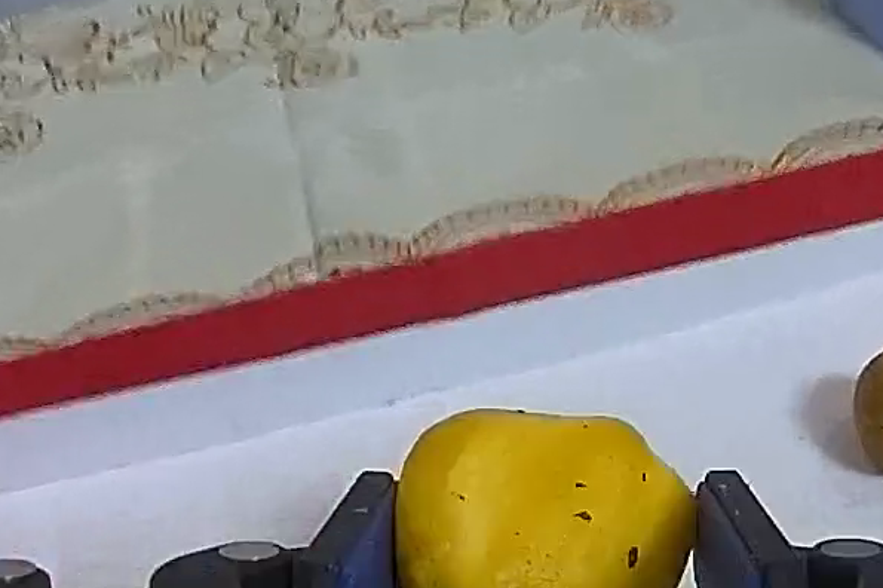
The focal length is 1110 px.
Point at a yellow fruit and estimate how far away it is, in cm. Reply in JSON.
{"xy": [537, 533], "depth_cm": 12.6}
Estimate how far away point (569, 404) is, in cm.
24.8
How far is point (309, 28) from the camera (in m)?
0.425
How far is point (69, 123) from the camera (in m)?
0.377
